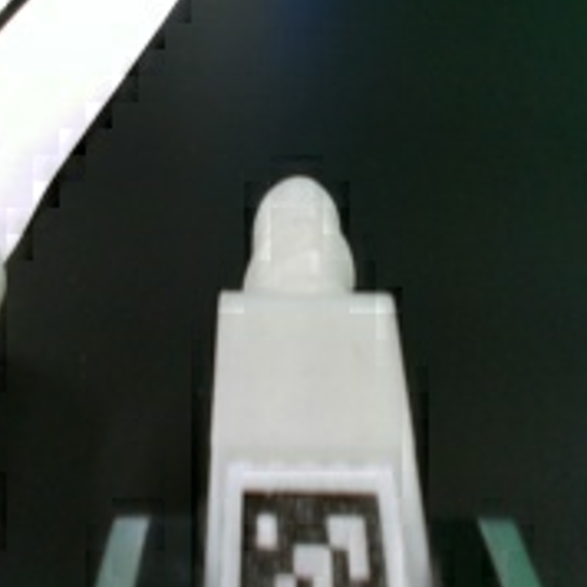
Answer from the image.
So which is further, the point at [219, 150] or the point at [427, 479]?
point at [219, 150]
Is the point at [41, 77] nearer to the point the photo was taken from than the point at [11, 357]?
No
Straight-line distance, the point at [123, 169] to the point at [278, 390] in centimeters? Digits only.
9.2
Tell me the distance from the viewpoint to the point at [278, 390]. In centimeters, please. Digits only.
7.9
Estimate the camera's range to the point at [420, 291]. In centimeters, please. Digits only.
13.8
Range to the point at [123, 169] in centimeters? Digits only.
15.2
